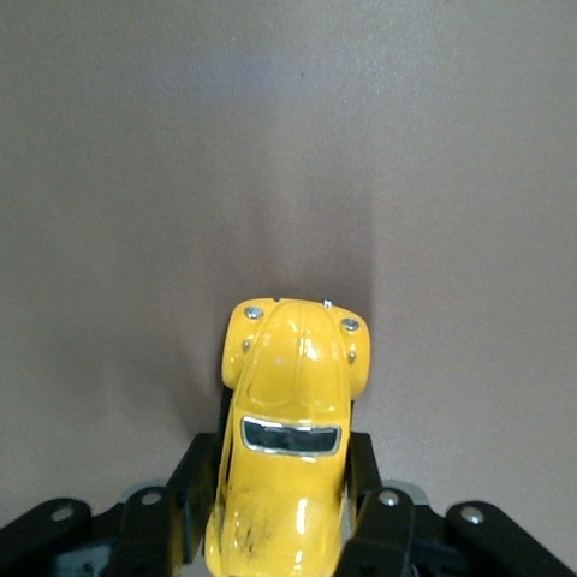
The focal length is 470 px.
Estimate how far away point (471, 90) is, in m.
0.159
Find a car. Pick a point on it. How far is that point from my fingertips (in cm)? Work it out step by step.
Where the fingertips would meet: pixel (284, 459), depth ≈ 16.4 cm
Car: pixel (286, 446), depth ≈ 13.2 cm
Ahead = object depth - fingertip depth = 13.2 - 16.4 = -3.2 cm
Right of the fingertips ≈ 0.3 cm
Down from the fingertips ≈ -1.5 cm
Distance = √(ahead² + right² + down²) = √((-3.2)² + 0.3² + (-1.5)²) = 3.5 cm
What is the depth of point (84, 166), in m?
0.149
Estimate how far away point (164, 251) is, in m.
0.154
